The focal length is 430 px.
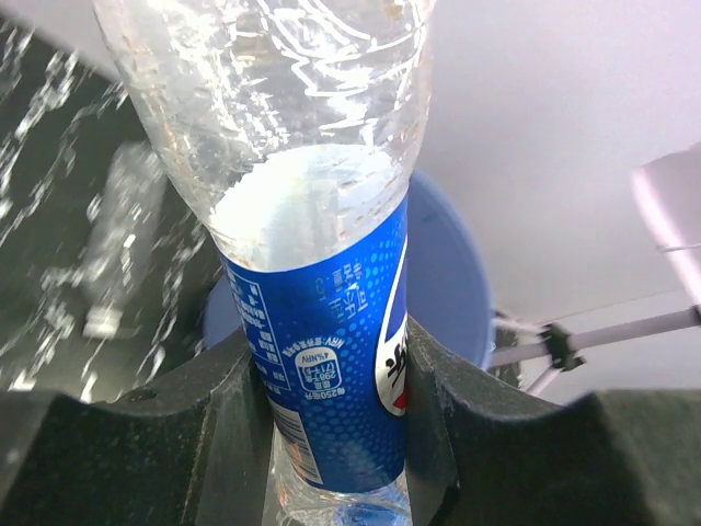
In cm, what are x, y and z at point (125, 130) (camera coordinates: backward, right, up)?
(-55.8, -28.5, 17.8)

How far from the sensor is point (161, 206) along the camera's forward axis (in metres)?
0.555

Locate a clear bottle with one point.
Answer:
(297,132)

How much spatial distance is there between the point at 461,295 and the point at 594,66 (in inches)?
12.09

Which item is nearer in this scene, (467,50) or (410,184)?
(410,184)

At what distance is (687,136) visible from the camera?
54.5cm

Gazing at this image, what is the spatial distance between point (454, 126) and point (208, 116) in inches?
21.83

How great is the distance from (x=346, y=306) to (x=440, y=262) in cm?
41.8

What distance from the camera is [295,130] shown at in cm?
8.6

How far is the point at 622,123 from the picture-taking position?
54.5cm

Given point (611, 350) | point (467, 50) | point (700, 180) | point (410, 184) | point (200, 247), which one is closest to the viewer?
point (700, 180)

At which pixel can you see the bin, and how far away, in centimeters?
(455, 285), 48.7 centimeters

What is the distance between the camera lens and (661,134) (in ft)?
1.800

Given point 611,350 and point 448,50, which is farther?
point 611,350

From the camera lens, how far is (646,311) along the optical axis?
2.762 ft

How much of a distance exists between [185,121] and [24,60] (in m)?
0.588

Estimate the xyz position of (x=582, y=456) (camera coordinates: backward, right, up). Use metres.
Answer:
(-0.031, 0.018, -0.014)

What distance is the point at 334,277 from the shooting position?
90 mm

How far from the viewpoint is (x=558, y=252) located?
78.9 cm
